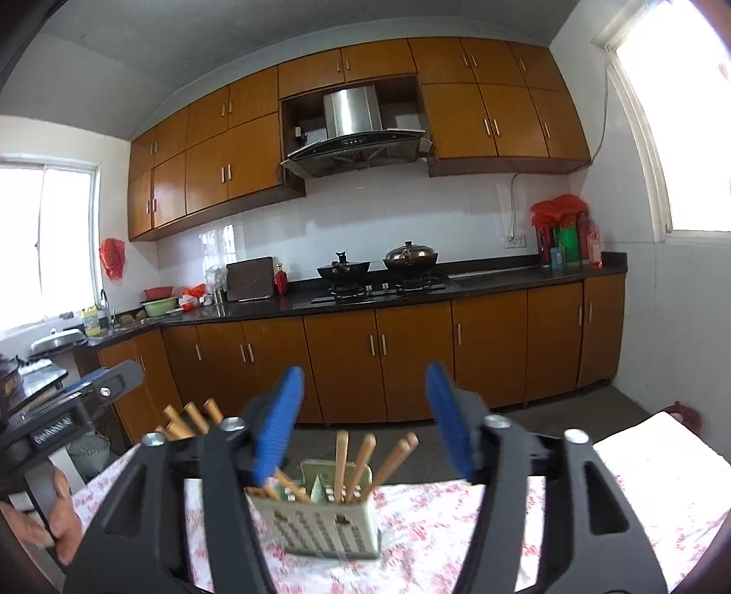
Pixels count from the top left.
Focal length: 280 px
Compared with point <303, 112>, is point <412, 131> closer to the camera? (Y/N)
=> Y
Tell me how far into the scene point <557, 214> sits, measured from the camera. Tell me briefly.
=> Around 1.5 m.
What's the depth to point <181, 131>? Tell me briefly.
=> Close to 1.6 m.
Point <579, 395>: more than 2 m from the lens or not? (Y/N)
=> N
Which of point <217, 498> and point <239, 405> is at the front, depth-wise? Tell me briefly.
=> Point <217, 498>.
